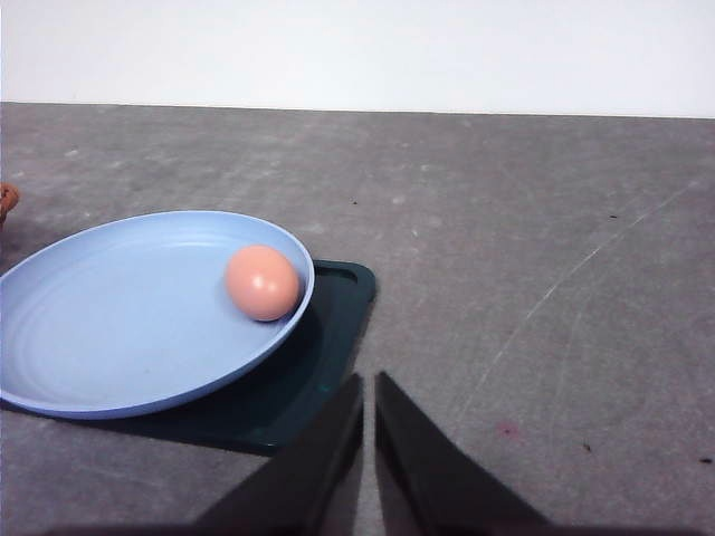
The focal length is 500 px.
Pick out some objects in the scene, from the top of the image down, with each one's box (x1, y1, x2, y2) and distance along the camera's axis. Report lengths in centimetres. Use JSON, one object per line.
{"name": "brown object", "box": [0, 182, 20, 229], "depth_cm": 36.2}
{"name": "light blue plate", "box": [0, 211, 315, 419], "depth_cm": 32.5}
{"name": "orange ball", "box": [225, 245, 299, 322], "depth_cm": 29.8}
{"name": "black tray", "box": [72, 260, 375, 456], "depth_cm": 26.2}

